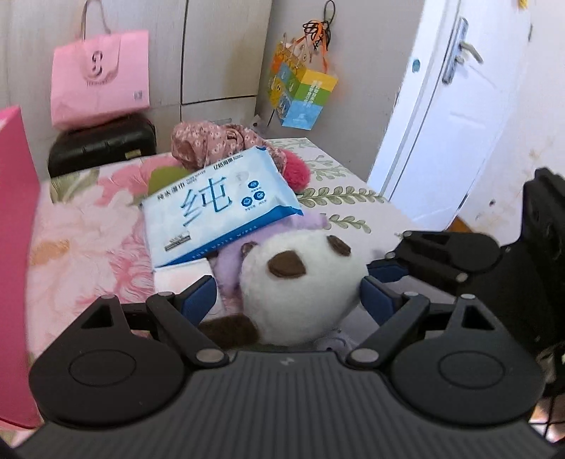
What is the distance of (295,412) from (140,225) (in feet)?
0.73

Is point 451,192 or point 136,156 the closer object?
point 136,156

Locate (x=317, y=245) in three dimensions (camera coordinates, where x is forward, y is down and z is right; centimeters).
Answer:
(14.2, 1.4, 1.7)

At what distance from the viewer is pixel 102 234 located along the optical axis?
0.20 m

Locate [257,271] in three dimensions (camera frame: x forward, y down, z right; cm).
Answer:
(14.0, 2.9, -1.5)

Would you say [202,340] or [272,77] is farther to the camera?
[272,77]

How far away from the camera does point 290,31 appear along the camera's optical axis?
77.3 cm

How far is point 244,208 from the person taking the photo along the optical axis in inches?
7.20

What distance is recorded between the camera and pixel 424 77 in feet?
1.73

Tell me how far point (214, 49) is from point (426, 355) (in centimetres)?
101.8

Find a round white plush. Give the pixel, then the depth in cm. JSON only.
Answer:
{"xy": [304, 288], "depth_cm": 13.2}

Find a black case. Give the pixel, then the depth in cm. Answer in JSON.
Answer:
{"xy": [102, 145], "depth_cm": 56.3}

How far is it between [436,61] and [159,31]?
2.708 feet

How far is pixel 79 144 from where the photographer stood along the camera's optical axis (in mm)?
531

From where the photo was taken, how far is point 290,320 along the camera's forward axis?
13.2 centimetres

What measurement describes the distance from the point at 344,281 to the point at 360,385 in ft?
0.29

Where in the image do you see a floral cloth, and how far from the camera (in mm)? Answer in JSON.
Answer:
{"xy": [212, 141], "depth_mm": 222}

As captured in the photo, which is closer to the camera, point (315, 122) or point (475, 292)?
point (475, 292)

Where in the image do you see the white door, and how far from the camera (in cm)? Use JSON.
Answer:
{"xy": [459, 123], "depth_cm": 71.7}

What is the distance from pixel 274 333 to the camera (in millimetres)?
135

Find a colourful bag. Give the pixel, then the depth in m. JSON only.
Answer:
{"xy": [304, 95], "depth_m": 0.668}

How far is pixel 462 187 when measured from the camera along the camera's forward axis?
1.07 meters

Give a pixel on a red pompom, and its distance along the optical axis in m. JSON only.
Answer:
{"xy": [297, 171], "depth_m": 0.272}
